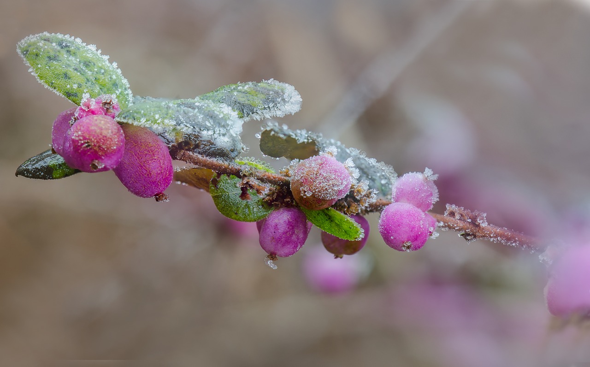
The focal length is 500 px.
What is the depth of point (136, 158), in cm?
4.6
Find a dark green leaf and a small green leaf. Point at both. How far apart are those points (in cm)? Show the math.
Dark green leaf: pixel (73, 67), depth ≈ 4.9 cm
Small green leaf: pixel (189, 124), depth ≈ 4.3 cm
Offset across the image ≈ 1.4 cm
Depth offset = 4.9 - 4.3 = 0.6 cm
Total distance = √(offset across the image² + depth offset²) = √(1.4² + 0.6²) = 1.5 cm
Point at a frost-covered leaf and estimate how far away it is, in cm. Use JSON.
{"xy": [319, 144], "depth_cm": 5.7}
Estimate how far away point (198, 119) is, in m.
0.04
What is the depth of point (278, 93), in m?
0.05
